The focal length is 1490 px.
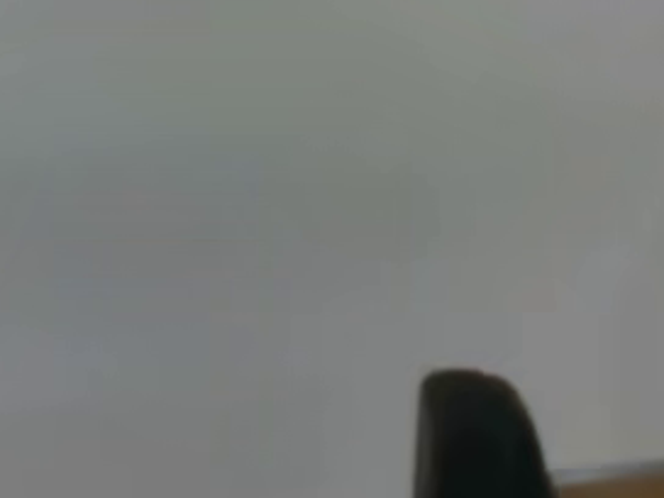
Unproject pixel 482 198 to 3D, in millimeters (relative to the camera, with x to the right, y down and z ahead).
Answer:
(47, -16, 473)

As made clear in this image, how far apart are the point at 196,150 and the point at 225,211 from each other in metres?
0.02

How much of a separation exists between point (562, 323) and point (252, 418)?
9.8cm

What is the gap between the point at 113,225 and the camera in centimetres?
46.1

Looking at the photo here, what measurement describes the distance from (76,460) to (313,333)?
79mm

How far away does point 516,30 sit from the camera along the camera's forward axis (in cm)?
49.6

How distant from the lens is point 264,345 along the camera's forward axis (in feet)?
1.48

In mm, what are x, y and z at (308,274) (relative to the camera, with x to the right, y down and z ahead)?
(-7, 8, 460)

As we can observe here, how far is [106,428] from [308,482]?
0.199ft

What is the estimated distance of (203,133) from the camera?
0.47 metres

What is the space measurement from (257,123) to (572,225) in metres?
0.10

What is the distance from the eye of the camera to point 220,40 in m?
0.49

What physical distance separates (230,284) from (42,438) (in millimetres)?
72

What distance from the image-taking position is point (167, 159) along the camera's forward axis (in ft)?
1.54

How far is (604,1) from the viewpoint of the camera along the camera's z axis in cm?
50.1

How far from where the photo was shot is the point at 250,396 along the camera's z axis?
44.5 centimetres

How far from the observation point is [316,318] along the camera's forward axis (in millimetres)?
455

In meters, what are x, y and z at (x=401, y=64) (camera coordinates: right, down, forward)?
(0.023, -0.060, 0.488)
